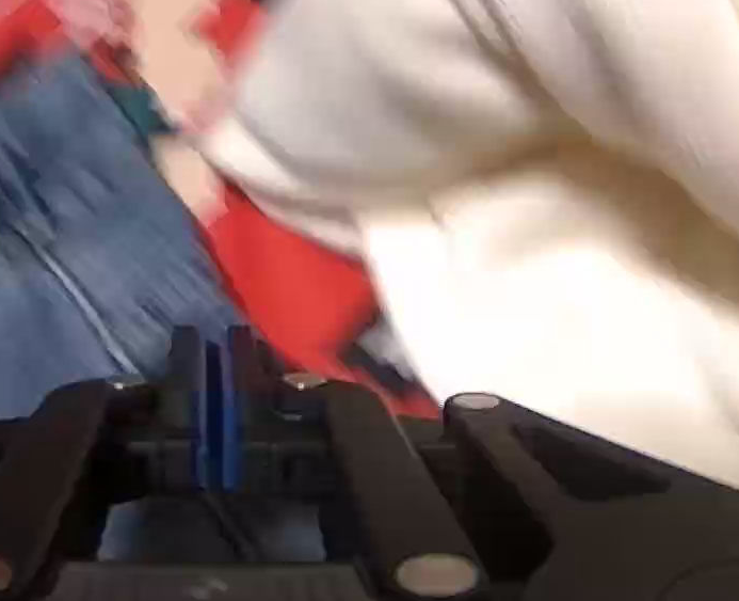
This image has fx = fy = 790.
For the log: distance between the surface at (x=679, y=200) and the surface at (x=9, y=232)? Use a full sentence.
A straight line from the surface at (x=679, y=200) to the surface at (x=9, y=232) would be 0.154 m long.
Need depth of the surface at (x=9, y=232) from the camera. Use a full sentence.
The depth of the surface at (x=9, y=232) is 0.181 m.
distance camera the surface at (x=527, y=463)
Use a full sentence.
The depth of the surface at (x=527, y=463) is 0.080 m.
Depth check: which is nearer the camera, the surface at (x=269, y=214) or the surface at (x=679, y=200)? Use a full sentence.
Out of the surface at (x=269, y=214) and the surface at (x=679, y=200), closest to the camera is the surface at (x=679, y=200).
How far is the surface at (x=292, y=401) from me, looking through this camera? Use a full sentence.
The range from the camera to the surface at (x=292, y=401) is 0.102 m.
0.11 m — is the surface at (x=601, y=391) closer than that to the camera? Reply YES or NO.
NO
